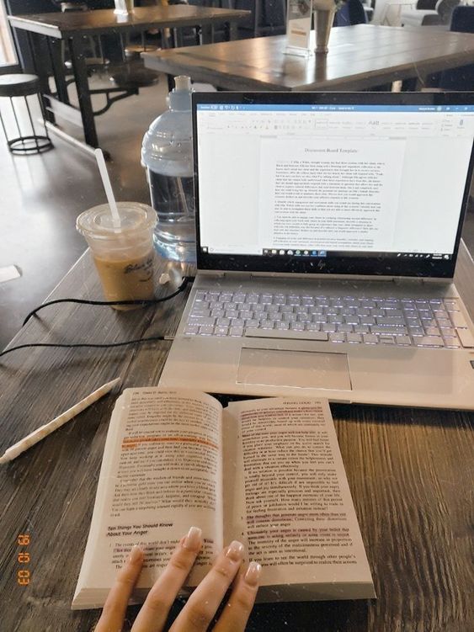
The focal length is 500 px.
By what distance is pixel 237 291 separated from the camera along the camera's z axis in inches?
30.3

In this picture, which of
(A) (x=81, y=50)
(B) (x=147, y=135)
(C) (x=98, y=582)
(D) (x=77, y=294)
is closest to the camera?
(C) (x=98, y=582)

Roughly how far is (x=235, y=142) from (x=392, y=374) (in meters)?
0.38

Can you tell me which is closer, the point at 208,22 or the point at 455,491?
the point at 455,491

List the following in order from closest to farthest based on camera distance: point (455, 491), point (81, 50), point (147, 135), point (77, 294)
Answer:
point (455, 491) → point (77, 294) → point (147, 135) → point (81, 50)

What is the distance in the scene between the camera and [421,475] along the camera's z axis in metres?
0.52

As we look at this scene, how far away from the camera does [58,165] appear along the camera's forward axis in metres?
3.16

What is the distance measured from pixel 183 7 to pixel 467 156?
354 centimetres

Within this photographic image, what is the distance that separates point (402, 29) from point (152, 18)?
58.9 inches

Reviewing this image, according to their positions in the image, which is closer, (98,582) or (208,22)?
(98,582)

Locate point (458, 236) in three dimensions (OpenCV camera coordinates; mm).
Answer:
(323, -117, 724)

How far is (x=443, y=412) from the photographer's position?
1.96 ft

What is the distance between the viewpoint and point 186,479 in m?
0.49

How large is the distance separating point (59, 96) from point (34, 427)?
12.3ft

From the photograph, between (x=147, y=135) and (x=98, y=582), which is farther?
(x=147, y=135)

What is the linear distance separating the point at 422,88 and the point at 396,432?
8.46 feet

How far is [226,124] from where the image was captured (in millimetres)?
699

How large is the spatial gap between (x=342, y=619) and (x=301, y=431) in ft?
0.62

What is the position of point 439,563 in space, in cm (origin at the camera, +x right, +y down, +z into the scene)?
(18, 22, 45)

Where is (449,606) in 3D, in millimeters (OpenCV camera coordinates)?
(178, 244, 417)

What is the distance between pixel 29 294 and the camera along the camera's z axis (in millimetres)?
1977

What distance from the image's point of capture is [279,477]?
505mm

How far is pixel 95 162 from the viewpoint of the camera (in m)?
3.13
